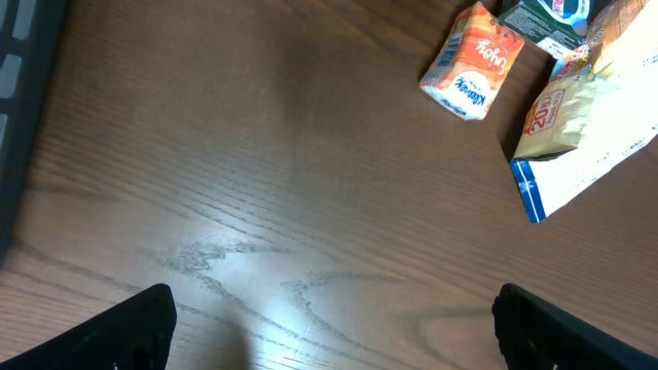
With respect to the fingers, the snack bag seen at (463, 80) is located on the right.
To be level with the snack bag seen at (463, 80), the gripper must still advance 0.19 metres.
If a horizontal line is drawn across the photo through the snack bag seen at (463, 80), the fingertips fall below it.
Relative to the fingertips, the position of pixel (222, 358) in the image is lower.
